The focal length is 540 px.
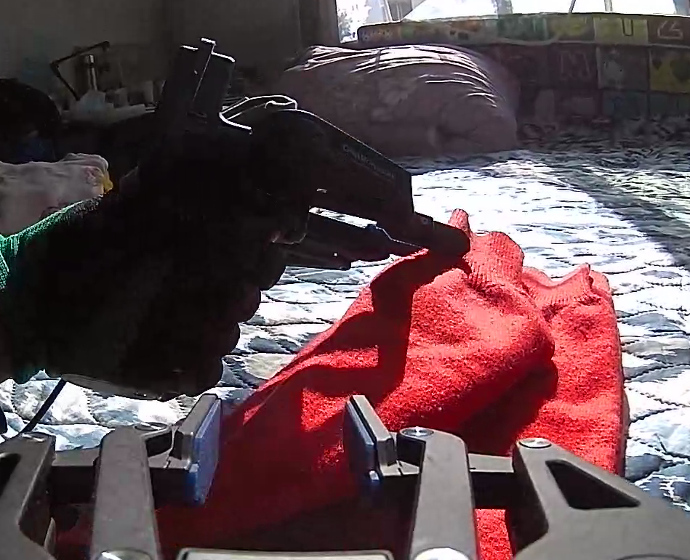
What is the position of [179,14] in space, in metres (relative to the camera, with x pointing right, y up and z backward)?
(-0.706, 1.182, -2.113)

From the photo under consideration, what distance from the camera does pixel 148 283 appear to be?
0.22 metres

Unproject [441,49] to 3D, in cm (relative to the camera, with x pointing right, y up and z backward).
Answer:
(30.8, 69.9, -153.3)

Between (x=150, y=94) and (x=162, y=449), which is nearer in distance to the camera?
(x=162, y=449)

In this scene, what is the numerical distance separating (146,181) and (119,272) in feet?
0.15

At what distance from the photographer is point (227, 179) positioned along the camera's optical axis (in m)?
0.25

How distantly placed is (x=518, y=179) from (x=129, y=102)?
1.49 metres

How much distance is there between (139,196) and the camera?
229mm

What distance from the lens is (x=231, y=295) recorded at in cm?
23.9

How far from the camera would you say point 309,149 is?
24.5 cm

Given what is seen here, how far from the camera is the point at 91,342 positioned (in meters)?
0.21

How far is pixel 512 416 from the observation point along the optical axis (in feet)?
0.77

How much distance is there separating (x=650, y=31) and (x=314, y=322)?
1631mm

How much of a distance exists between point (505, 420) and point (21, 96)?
1550 millimetres

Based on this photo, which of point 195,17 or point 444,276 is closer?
point 444,276

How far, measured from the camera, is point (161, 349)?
22.0 cm

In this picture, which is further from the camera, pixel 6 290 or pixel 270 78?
pixel 270 78
